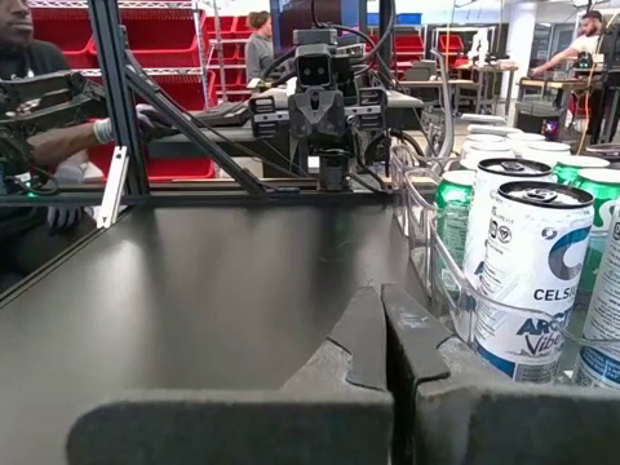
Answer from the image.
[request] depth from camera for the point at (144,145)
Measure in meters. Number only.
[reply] 0.587
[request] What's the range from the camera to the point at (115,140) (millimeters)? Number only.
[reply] 558
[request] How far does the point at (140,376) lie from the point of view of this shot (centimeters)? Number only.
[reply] 31.8
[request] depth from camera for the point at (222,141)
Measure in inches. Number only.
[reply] 25.0
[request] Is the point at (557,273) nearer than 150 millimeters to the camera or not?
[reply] No
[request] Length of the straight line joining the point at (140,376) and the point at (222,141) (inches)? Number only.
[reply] 15.7
